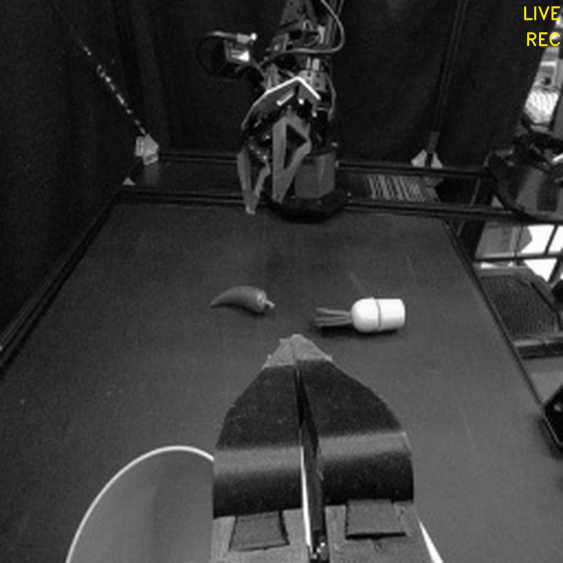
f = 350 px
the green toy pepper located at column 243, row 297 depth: 55.2 centimeters.
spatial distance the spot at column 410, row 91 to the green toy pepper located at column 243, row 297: 67.5 centimeters.
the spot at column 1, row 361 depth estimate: 48.5 centimeters.
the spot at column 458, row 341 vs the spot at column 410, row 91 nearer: The spot at column 458, row 341.
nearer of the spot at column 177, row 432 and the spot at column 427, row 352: The spot at column 177, row 432.
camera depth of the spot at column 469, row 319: 55.5 centimeters.
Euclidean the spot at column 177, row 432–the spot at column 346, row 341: 26.0 centimeters.
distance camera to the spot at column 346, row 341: 52.6 centimeters.
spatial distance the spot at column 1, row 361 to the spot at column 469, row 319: 70.9 centimeters.
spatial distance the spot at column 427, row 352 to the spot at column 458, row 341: 5.6 centimeters.
